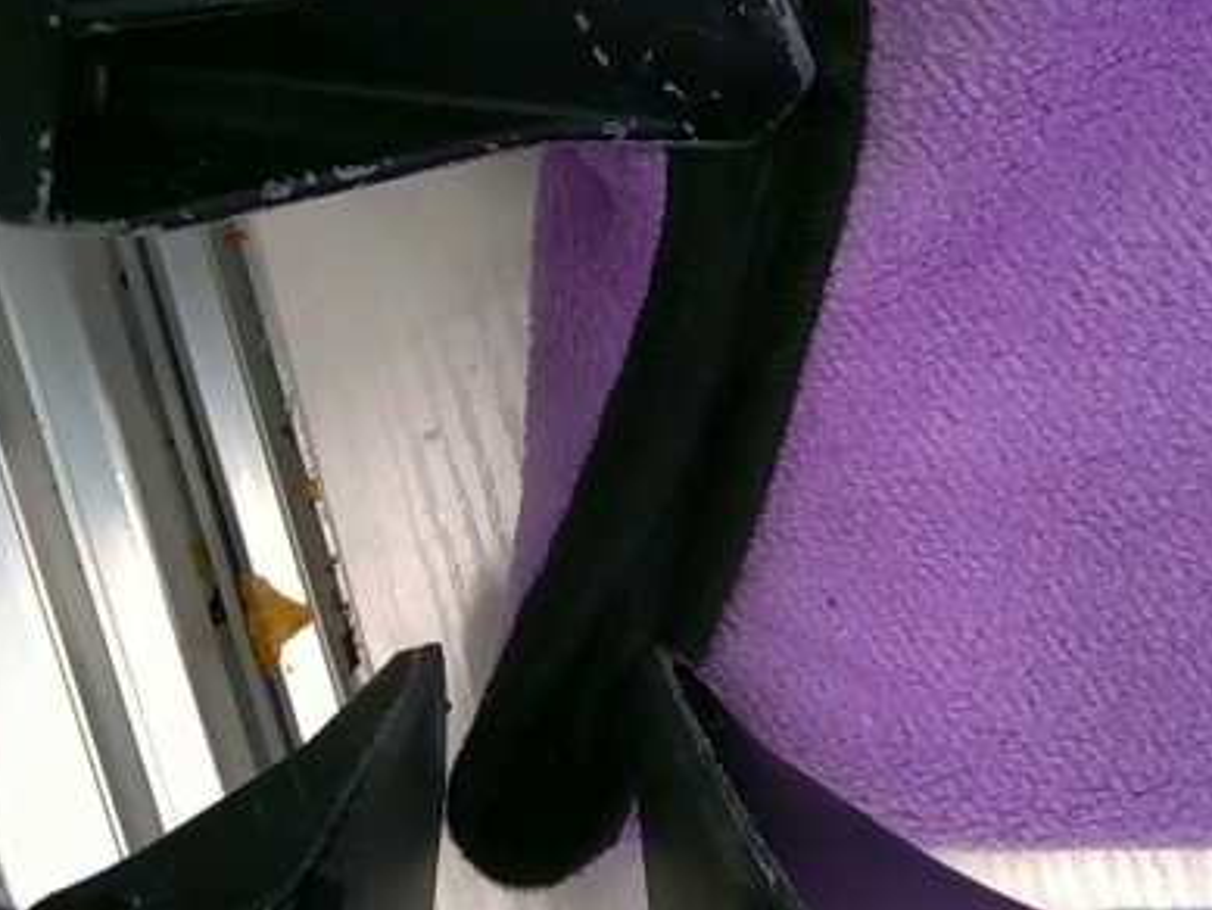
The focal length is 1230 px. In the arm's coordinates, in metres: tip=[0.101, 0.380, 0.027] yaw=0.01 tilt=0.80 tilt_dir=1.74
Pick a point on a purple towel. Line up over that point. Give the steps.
Purple towel: at (1135, 559)
Where the gripper would land: (537, 681)
Offset right in the picture: about 0.069 m
Offset up in the picture: about 0.015 m
Picture right, in the arm's axes = (cos(yaw), sin(yaw)) = (cos(0.01), sin(0.01)) = (1.000, 0.010)
Picture up, in the arm's axes = (-sin(yaw), cos(yaw)) = (-0.010, 1.000)
Move = offset right * picture right + offset up * picture up = 0.069 * (1.000, 0.010) + 0.015 * (-0.010, 1.000) = (0.069, 0.016) m
Goal = tip + move = (0.101, 0.380) + (0.069, 0.016) = (0.170, 0.396) m
Length of the move = sqrt(0.069^2 + 0.016^2) = 0.071 m
Lined up before the move (within 0.02 m)? 0.071 >= 0.02, so no
